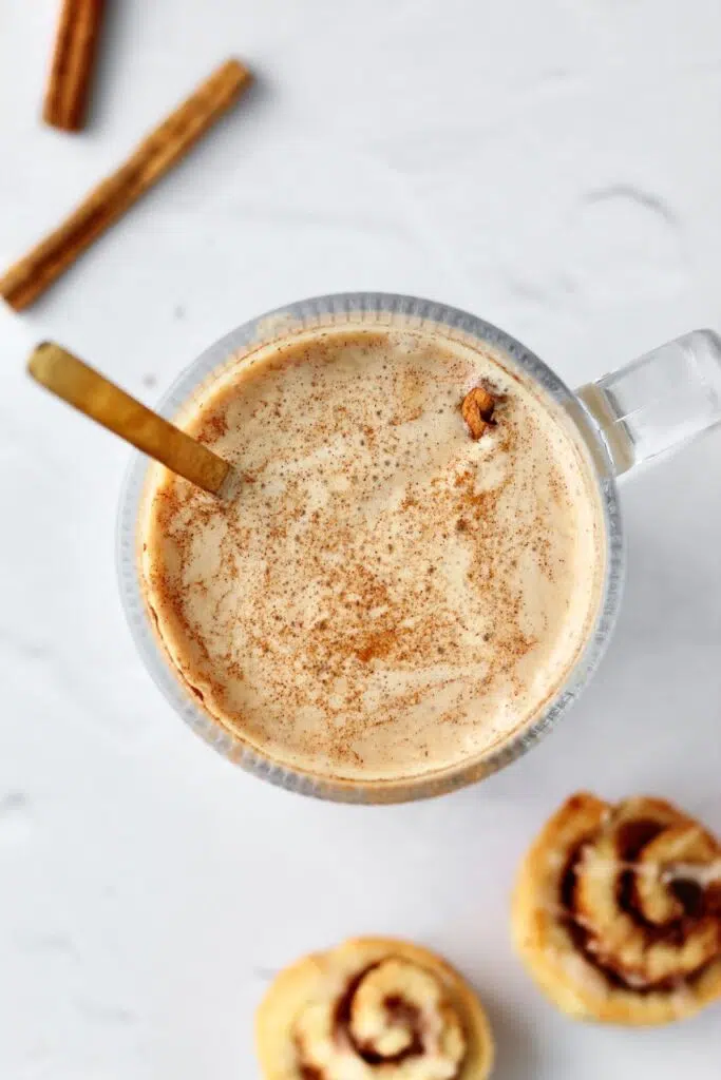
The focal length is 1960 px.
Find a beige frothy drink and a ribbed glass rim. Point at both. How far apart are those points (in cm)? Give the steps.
Beige frothy drink: at (375, 553), depth ≈ 33.7 cm
Ribbed glass rim: at (405, 319), depth ≈ 34.0 cm
Offset across the image ≈ 4.1 cm
Depth offset = 34.0 - 33.7 = 0.3 cm
Straight-line distance = sqrt(offset across the image^2 + depth offset^2) = sqrt(4.1^2 + 0.3^2) = 4.1 cm
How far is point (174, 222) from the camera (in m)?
0.368
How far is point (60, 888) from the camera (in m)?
0.372
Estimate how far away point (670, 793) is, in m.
0.374
